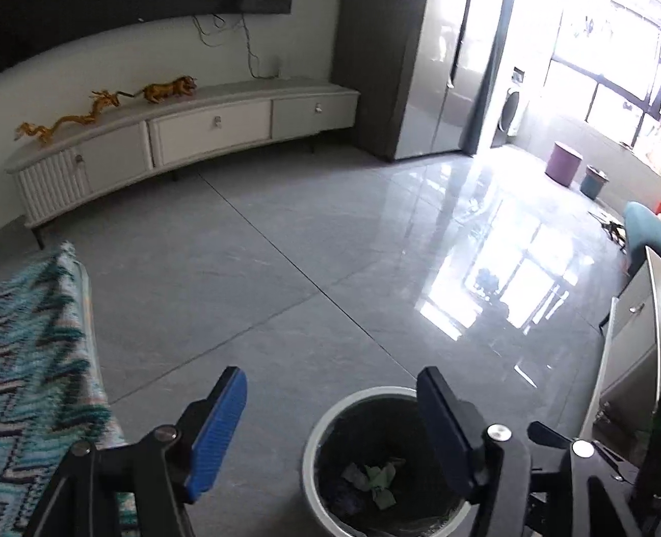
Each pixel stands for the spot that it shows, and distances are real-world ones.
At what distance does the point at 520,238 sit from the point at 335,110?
121.2 cm

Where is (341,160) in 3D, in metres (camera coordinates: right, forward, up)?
(0.062, 1.689, 0.609)

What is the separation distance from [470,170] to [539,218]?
1.964ft

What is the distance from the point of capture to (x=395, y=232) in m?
1.219

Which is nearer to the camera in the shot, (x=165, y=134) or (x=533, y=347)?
(x=533, y=347)

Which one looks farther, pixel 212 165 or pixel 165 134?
pixel 212 165

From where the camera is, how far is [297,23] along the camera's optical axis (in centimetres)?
138.5

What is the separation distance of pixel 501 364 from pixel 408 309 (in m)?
0.338

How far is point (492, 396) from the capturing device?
71.8 centimetres

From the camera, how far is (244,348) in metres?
0.747

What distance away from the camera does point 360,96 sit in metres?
1.674

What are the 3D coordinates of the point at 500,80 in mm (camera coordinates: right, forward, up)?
(1316, 1864, 1497)

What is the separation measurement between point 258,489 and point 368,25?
206.8cm

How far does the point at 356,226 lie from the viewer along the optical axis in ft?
3.974

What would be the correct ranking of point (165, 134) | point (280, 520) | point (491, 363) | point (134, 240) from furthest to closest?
point (165, 134) > point (134, 240) > point (491, 363) > point (280, 520)

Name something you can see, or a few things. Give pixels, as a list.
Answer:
- zigzag cloth (25,352)

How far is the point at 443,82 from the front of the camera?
1551 mm

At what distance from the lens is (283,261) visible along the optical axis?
3.317 feet
